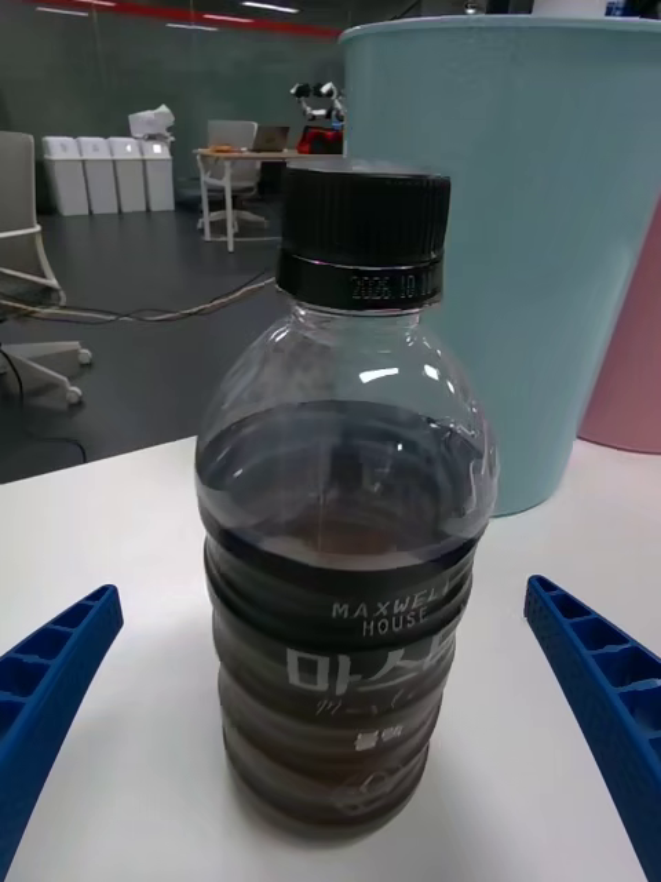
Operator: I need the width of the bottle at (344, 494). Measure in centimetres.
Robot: Roughly 6.1cm.
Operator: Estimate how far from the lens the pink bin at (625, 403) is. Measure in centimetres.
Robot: Roughly 35.5cm.
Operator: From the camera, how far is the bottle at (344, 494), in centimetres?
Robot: Roughly 9.7cm.
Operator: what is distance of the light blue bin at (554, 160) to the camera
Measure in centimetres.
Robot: Roughly 20.3cm.
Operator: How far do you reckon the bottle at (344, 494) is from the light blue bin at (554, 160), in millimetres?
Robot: Roughly 178mm.
